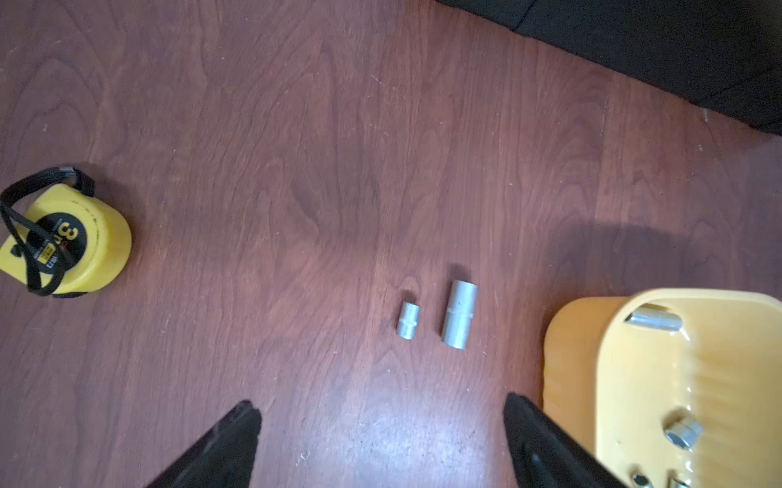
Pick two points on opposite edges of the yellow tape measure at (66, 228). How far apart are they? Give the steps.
True size ≈ 8.2 cm
Opposite edges: (66, 166), (66, 297)
Apparent size = 297 - 166 = 131 px
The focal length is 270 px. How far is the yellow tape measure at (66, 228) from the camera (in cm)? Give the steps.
Distance = focal length × true size / apparent size = 270 × 8.2 / 131 = 16.9 cm
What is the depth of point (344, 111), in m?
0.216
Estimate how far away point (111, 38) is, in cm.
19.6
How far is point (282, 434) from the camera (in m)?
0.197
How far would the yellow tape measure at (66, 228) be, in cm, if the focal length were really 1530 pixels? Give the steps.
Distance = focal length × true size / apparent size = 1530 × 8.2 / 131 = 95.8 cm
